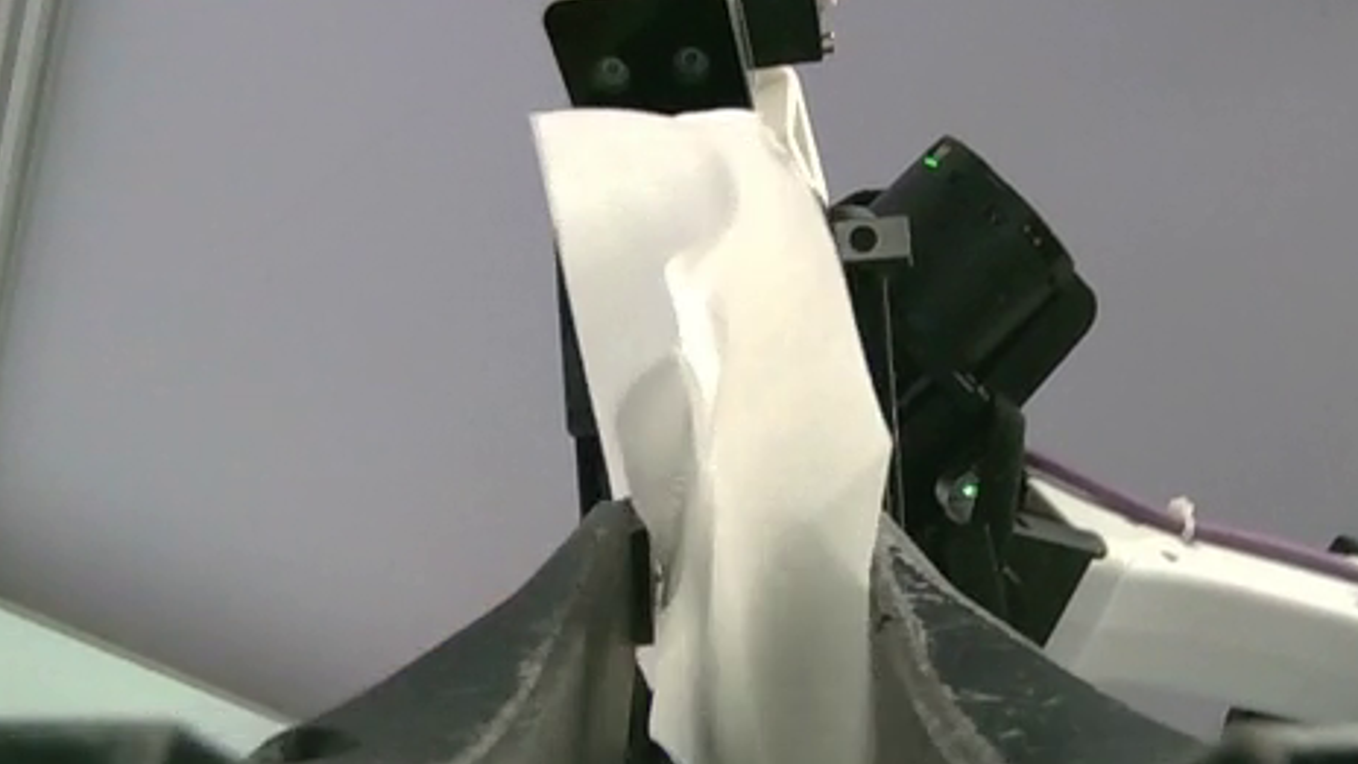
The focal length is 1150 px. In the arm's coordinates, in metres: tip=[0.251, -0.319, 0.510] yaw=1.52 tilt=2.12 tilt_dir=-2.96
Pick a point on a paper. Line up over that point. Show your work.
Paper: at (712, 308)
Where the gripper would land: (736, 527)
Gap right in the image ≈ -0.013 m
Gap up in the image ≈ 0.010 m
Image right, in the arm's axes = (cos(yaw), sin(yaw)) = (cos(1.52), sin(1.52)) = (0.051, 0.999)
Image up, in the arm's axes = (-sin(yaw), cos(yaw)) = (-0.999, 0.051)
Move = gap right × image right + gap up × image up = -0.013 × (0.051, 0.999) + 0.010 × (-0.999, 0.051) = (-0.011, -0.012) m
Goal = tip + move = (0.251, -0.319) + (-0.011, -0.012) = (0.240, -0.331) m
Distance to move = √((-0.011)² + (-0.012)²) = 0.016 m
Lined up before the move (within 0.02 m)? 0.016 < 0.02, so yes
